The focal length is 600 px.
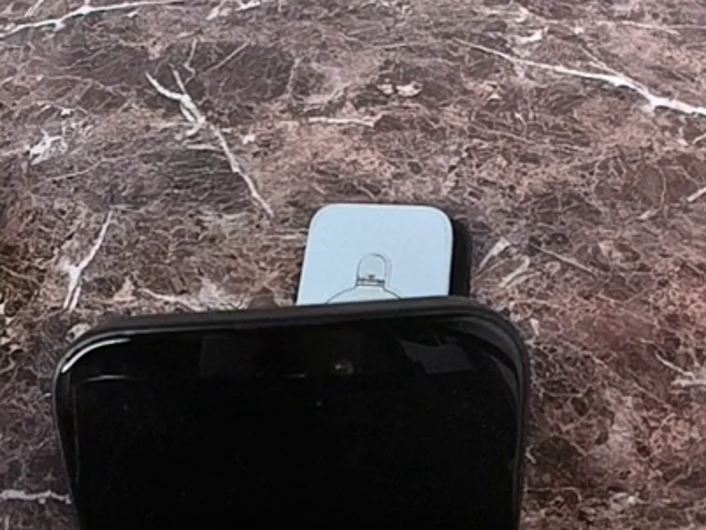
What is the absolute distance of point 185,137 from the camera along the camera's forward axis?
384 mm

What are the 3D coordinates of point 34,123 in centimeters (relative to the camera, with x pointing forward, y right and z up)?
(40.9, -24.3, 11.1)

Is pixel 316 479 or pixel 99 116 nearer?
pixel 316 479

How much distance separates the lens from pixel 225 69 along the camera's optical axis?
411 mm

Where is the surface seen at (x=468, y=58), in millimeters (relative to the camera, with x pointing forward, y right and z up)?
(396, 81, 142)

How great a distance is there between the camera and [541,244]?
32.7 cm

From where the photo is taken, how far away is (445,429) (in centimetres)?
8.9

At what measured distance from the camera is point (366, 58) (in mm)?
403

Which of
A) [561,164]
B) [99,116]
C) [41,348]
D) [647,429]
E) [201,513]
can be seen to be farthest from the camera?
[99,116]

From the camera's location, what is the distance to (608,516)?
257 mm

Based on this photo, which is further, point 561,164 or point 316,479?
point 561,164

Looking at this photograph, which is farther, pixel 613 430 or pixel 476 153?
pixel 476 153

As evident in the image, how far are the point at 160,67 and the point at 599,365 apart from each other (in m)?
0.360

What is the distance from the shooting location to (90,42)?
44.6 cm

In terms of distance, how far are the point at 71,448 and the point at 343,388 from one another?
4.3cm

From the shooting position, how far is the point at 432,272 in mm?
293

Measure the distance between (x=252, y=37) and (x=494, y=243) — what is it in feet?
0.784

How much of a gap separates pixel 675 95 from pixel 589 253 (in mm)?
154

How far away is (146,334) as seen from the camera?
85 mm

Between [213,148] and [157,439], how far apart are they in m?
0.316

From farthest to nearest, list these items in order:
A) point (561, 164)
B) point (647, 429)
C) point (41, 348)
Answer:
point (561, 164) > point (41, 348) > point (647, 429)

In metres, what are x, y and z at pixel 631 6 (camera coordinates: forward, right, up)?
(0.416, 0.224, 0.205)

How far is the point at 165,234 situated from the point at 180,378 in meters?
0.281
